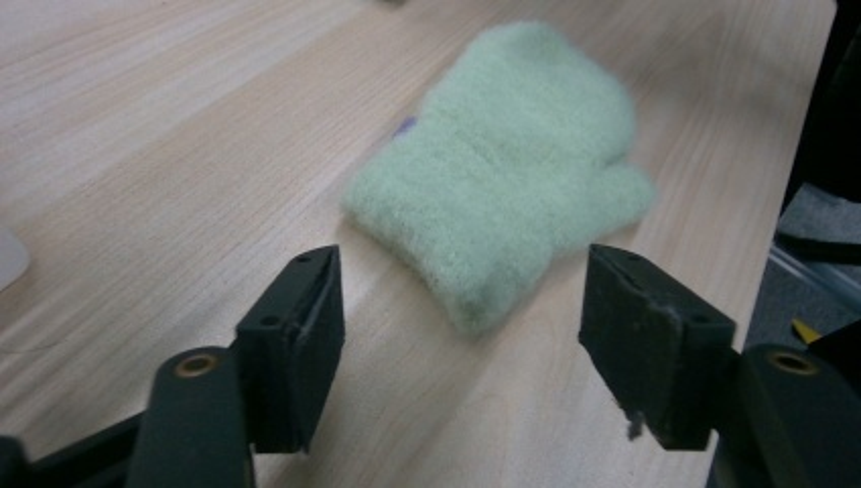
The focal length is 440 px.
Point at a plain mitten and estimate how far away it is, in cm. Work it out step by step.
Position in the image: (504, 167)
Opposite edges: (427, 93), (579, 249)
Apparent span = √((579 - 427)² + (249 - 93)²) = 218 px
True span ≈ 6.7 cm
Distance from the camera = focal length · true span / apparent span = 440 · 6.7 / 218 = 13.5 cm
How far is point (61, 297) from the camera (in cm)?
10.6
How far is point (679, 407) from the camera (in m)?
0.069
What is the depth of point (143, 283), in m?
0.112
